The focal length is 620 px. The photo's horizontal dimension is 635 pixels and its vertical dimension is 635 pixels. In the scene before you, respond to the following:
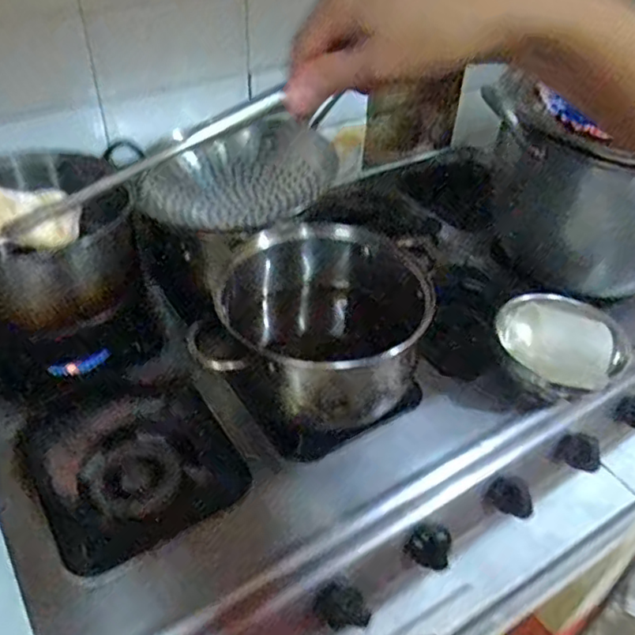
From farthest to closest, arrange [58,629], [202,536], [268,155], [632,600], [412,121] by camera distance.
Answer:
[632,600] → [412,121] → [268,155] → [202,536] → [58,629]

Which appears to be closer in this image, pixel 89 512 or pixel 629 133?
pixel 629 133

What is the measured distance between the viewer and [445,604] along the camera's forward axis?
624mm

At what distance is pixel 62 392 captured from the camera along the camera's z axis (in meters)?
0.665

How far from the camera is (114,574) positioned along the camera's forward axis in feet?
1.759

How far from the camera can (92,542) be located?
0.555 m

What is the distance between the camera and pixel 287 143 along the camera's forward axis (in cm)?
81.7

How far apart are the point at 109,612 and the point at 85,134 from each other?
1.756 feet

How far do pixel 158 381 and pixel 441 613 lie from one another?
1.236 ft

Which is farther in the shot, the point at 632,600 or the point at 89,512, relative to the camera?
the point at 632,600

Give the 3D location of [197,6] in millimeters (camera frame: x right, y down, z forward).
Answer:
(-151, -393, 789)

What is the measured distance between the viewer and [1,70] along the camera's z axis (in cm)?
68.9

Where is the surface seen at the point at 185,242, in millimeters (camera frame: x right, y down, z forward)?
(-149, -85, 705)

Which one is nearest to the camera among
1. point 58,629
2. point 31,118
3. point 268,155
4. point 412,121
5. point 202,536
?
point 58,629

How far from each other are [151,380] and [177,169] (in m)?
0.279

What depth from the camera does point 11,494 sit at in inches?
22.94

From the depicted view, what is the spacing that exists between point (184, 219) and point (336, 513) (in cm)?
39.8

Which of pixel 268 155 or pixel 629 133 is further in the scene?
pixel 268 155

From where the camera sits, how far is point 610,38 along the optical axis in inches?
11.59

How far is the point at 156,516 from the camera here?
0.581 meters

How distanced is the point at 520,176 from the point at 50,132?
0.565m

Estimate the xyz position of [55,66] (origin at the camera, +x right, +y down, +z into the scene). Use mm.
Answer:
(-297, -284, 708)

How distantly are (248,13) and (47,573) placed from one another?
0.662m
